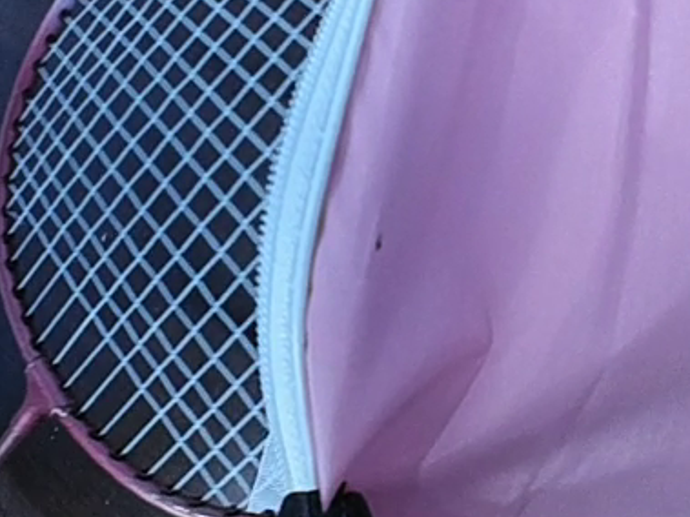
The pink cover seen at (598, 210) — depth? Roughly 165 millimetres.
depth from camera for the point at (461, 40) Roughly 165 millimetres.
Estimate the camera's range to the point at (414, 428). Roughly 163 millimetres.
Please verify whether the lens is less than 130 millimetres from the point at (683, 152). No.
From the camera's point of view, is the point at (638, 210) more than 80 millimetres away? Yes.
